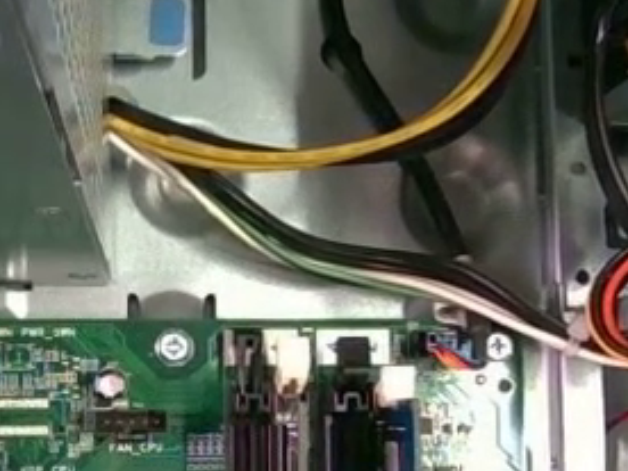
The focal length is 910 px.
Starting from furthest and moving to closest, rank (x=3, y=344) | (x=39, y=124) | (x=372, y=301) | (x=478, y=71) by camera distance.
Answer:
(x=372, y=301)
(x=3, y=344)
(x=478, y=71)
(x=39, y=124)

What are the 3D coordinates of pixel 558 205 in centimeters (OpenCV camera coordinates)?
(5.8, -0.6, 22.3)

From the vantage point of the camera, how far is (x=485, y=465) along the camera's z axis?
202 mm

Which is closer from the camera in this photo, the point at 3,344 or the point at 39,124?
the point at 39,124

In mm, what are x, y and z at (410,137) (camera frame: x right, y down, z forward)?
(17, -17, 170)

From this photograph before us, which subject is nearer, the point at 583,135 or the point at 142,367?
the point at 142,367

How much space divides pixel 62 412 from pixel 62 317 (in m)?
0.022

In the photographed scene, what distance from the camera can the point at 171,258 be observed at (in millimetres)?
207

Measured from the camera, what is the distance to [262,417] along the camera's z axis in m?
0.190

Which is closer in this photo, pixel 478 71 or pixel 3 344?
pixel 478 71

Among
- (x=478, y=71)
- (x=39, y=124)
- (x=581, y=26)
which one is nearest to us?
(x=39, y=124)

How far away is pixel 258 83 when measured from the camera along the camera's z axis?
0.220 meters

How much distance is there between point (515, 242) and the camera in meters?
0.223

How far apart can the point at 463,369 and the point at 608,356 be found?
0.031 metres

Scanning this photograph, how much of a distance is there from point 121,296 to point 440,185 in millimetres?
80

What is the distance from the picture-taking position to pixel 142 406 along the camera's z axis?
0.190 meters

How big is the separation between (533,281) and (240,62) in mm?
87

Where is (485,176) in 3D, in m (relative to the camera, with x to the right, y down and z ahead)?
(0.041, -0.014, 0.225)

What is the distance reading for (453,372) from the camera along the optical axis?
0.204m

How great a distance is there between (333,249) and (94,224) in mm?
72

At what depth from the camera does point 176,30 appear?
0.219 m

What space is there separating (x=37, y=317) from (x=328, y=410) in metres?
0.067

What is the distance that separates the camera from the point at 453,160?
22.4 cm
